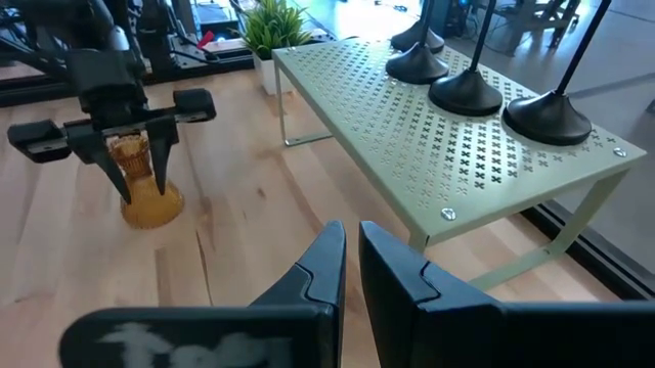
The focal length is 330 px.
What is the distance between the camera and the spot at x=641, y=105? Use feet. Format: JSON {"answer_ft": 7.7}
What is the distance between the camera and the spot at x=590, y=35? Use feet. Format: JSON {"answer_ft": 0.8}
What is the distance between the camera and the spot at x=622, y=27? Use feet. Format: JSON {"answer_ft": 11.9}
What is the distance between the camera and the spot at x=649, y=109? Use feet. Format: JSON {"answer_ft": 7.5}
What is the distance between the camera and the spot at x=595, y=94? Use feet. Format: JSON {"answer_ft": 8.2}
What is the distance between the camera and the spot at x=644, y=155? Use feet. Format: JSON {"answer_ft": 0.9}
